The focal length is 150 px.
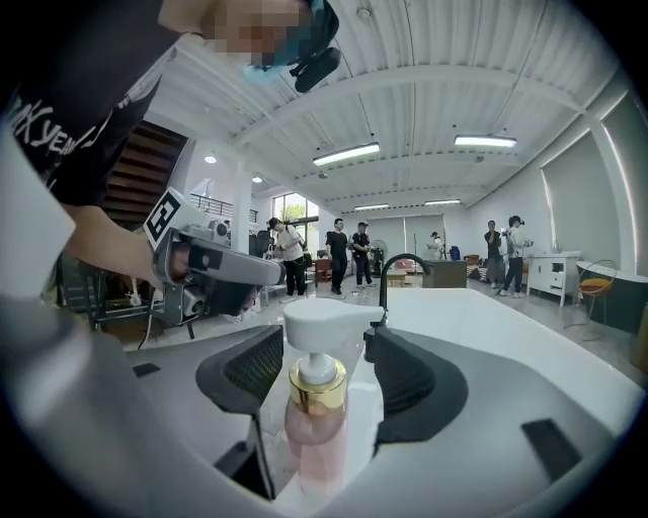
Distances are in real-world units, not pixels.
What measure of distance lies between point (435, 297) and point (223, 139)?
11.025 ft

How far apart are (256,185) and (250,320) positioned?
544.5 centimetres

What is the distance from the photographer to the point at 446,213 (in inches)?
180.69

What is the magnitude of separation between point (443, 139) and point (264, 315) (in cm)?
421.9

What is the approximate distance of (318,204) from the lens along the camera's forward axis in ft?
15.366

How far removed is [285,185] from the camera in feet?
11.013

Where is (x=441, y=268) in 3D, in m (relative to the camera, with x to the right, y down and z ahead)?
(1.512, 0.183, 1.705)

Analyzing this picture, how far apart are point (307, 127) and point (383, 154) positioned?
1.583 m

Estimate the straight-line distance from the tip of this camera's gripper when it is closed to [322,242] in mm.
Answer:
5331

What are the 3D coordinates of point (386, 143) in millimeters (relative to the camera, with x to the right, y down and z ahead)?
(1097, -2027, 2304)

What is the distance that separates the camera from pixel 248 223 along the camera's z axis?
7.966 ft

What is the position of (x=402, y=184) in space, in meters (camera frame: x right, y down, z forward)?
(2.193, -2.006, 3.881)

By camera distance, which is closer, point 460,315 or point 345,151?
point 460,315

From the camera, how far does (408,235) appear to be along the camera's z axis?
503.1 centimetres

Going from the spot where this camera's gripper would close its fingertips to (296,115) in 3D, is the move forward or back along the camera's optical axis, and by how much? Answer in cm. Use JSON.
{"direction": "forward", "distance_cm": 162.9}

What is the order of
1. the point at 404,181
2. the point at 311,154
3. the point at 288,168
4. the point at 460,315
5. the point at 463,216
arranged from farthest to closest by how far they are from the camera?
the point at 463,216 > the point at 404,181 > the point at 288,168 > the point at 311,154 > the point at 460,315

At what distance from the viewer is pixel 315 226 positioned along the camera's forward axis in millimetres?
5462

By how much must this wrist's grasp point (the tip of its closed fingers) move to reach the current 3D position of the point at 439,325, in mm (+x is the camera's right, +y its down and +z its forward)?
(800, 439, 753)

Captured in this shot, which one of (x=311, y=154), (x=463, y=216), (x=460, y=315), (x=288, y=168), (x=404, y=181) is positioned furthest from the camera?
(x=463, y=216)

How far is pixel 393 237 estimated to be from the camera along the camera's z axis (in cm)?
520.2

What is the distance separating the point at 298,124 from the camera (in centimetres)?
192.9

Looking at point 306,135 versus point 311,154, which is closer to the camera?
point 306,135

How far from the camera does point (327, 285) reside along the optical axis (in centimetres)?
418.0

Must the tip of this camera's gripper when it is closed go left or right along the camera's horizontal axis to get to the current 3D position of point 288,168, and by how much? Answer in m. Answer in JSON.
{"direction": "left", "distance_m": 0.866}

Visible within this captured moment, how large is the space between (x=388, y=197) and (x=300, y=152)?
10.289ft

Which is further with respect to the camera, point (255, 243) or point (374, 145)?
point (255, 243)

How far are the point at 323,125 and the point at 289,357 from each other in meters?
3.031
